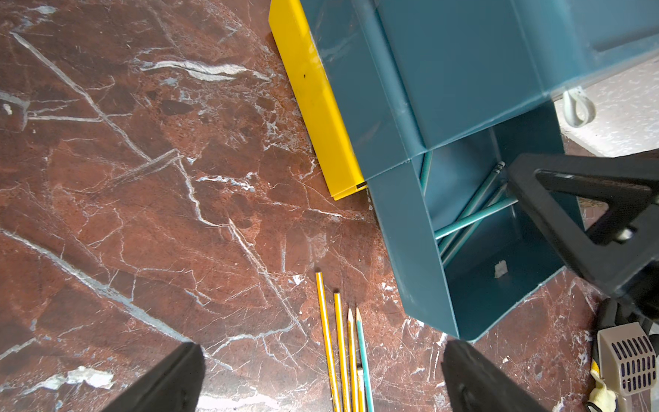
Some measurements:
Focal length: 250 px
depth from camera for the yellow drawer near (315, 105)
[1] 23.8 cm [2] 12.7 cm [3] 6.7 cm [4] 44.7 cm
[1] 23.8 cm
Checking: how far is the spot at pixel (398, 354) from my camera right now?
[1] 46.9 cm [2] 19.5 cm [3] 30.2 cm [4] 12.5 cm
[3] 30.2 cm
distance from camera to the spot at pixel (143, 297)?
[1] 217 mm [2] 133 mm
[1] 217 mm
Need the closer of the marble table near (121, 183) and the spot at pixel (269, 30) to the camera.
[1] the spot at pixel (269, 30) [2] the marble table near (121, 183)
[2] the marble table near (121, 183)
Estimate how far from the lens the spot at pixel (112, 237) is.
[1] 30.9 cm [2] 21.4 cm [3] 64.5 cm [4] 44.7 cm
[2] 21.4 cm
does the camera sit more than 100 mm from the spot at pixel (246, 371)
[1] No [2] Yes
[2] Yes
